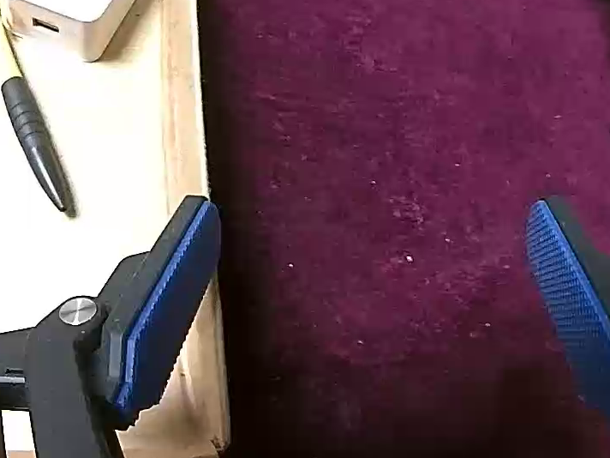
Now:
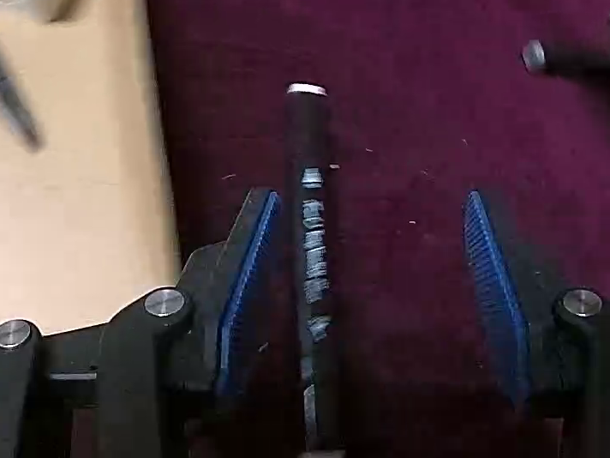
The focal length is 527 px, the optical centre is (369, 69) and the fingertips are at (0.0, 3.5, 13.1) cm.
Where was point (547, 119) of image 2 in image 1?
out of view
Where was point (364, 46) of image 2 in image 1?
[447, 114]
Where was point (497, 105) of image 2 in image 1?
[584, 186]
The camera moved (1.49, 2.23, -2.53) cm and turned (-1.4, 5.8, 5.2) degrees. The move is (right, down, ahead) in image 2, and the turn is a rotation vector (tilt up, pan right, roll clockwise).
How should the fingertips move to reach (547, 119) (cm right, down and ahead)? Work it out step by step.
Same point in image 1: out of view, so can't triangulate
Depth by eye: about 27.0 cm
Right of the camera: about 9.6 cm
Down from the camera: about 2.7 cm
Offset = (right, down, depth) - fingertips = (9.6, 2.7, 27.0) - (0.0, 3.5, 13.1) = (9.6, -0.8, 13.9) cm
Would the fingertips close on that exact spot? no
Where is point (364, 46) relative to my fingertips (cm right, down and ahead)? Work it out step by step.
Same point in image 1: (447, 114)
Lens distortion: small
With the camera's turn undone = (447, 114) rotated by (1.4, -5.8, -5.2) degrees = (396, 96)
Parallax in y = 96 - 46 = 50 px
Pixels from centre = 96 - 69 = 27 px
Depth = (focal length * move down - pixels from centre * move ahead) / parallax = (527 * 2.23 - 27 * (-2.53)) / 50 = (1175.21 - (-68.31)) / 50 = 1243.52 / 50 = 24.9 cm
Right of the camera = (x - centre x) * depth / focal length = (364 - 369) * 24.9 / 527 = -0.2 cm
Down from the camera = (y - centre y) * depth / focal length = (46 - 69) * 24.9 / 527 = -1.1 cm
Offset = (right, down, depth) - fingertips = (-0.2, -1.1, 24.9) - (0.0, 3.5, 13.1) = (-0.2, -4.6, 11.8) cm
Would the fingertips close on that exact spot? no
